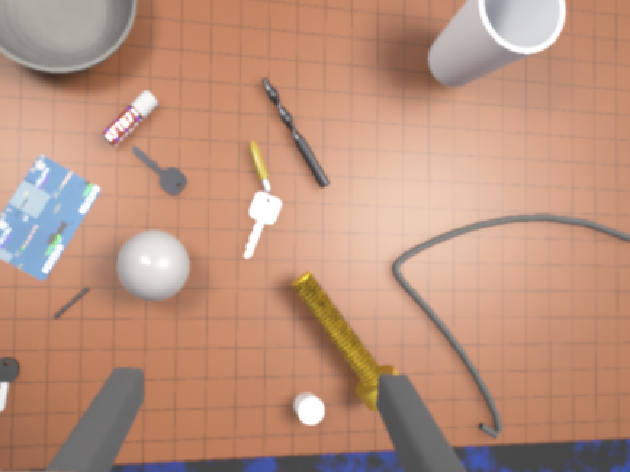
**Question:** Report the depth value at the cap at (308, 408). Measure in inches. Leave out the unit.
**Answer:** 14.7

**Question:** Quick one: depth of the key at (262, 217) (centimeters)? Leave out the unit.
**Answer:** 39.0

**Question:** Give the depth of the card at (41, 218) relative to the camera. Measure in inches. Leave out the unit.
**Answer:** 13.5

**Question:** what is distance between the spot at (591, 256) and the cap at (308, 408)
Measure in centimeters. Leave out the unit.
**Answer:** 31.3

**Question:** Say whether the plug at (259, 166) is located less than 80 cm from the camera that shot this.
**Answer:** yes

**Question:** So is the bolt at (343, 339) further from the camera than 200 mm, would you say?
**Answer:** yes

